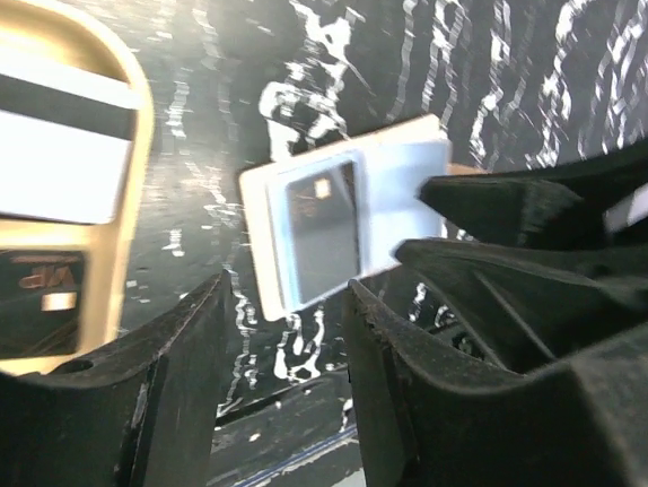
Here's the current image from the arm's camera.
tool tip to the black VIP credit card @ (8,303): 137 mm
